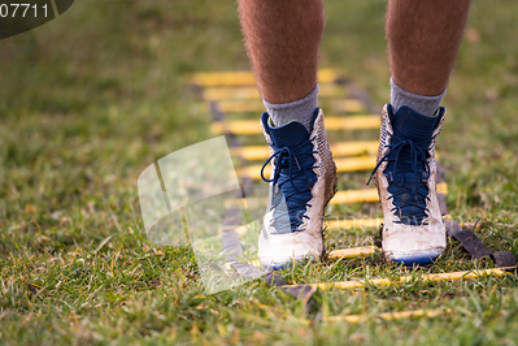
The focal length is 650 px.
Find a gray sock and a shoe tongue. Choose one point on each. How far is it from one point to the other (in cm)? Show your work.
Gray sock: pixel (414, 100), depth ≈ 113.4 cm
Shoe tongue: pixel (412, 124), depth ≈ 113.0 cm
Offset in the image plane ≈ 4.2 cm
Depth offset = 113.4 − 113.0 = 0.4 cm
Straight-line distance = √(offset in the image plane² + depth offset²) = √(4.2² + 0.4²) = 4.2 cm
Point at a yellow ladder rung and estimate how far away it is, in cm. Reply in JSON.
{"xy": [412, 279], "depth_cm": 107.8}
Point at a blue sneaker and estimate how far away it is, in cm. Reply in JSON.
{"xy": [409, 186], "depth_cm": 116.1}
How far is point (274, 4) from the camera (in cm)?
104.8
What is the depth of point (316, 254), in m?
1.144
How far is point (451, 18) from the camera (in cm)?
107.9
